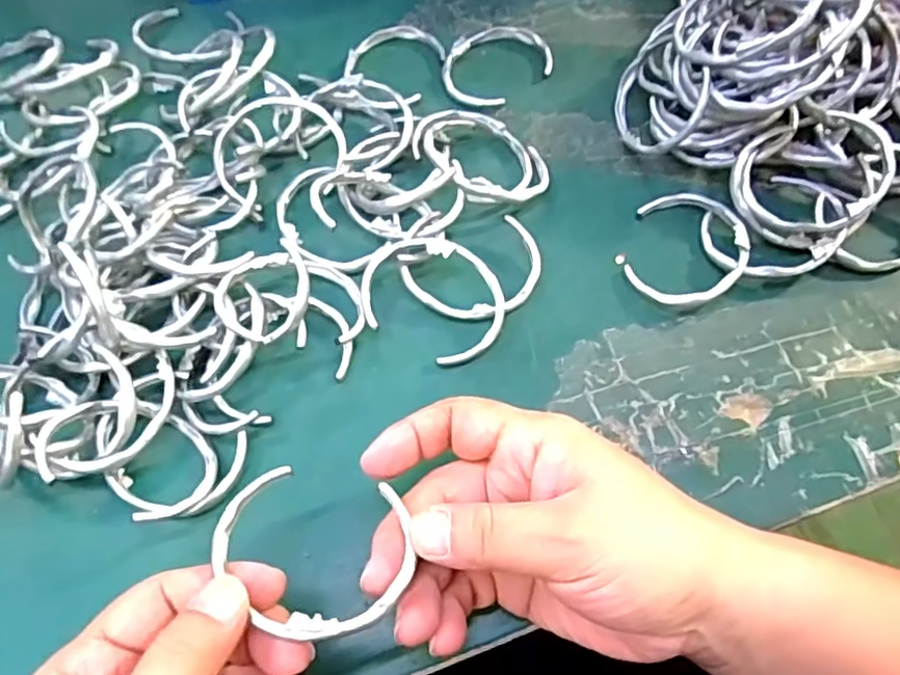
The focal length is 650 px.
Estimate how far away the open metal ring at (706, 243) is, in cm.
31.6
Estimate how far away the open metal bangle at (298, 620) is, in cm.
21.6
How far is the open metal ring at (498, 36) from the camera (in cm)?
38.7
